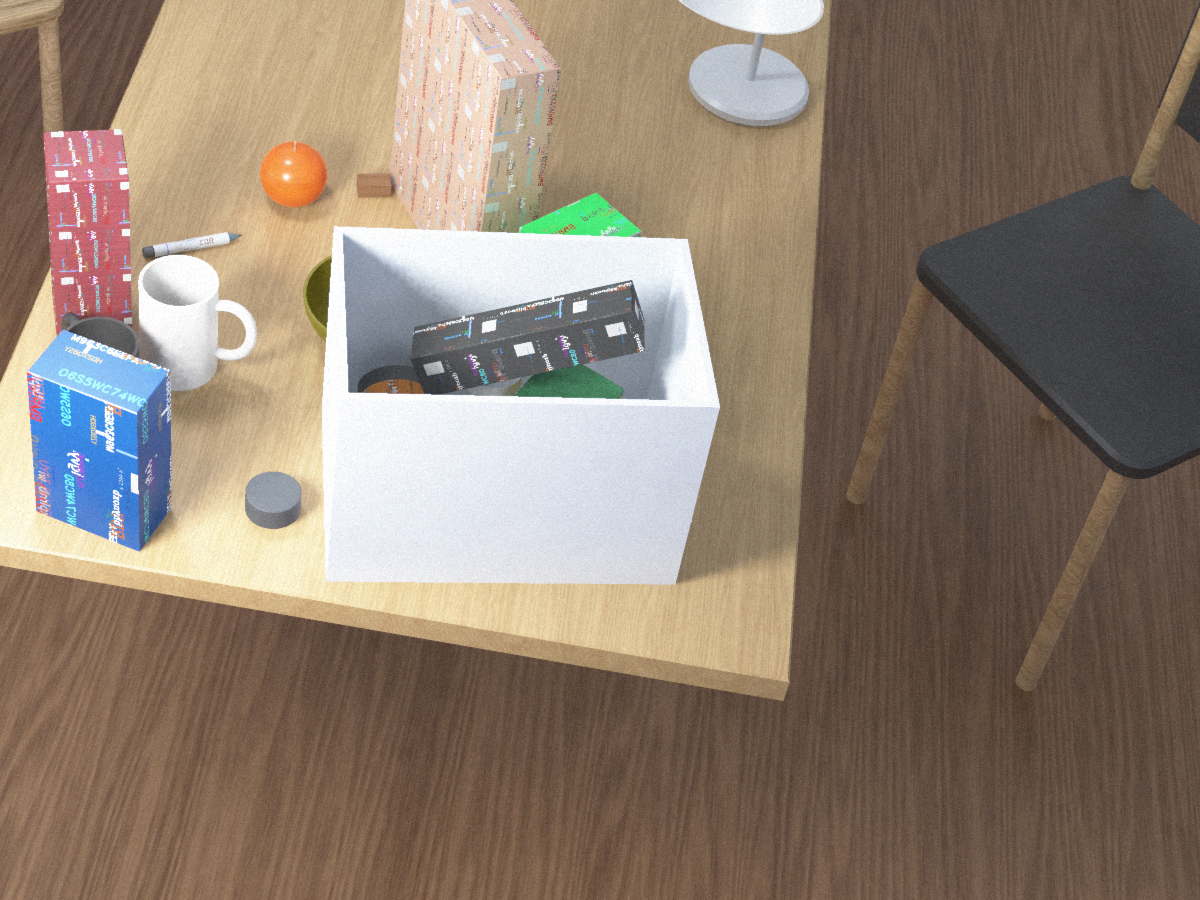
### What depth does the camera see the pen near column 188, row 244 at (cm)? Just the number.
211

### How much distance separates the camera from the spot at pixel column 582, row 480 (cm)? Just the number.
181

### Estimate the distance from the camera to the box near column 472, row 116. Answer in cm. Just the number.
199

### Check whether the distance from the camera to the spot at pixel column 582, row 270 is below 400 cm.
Yep.

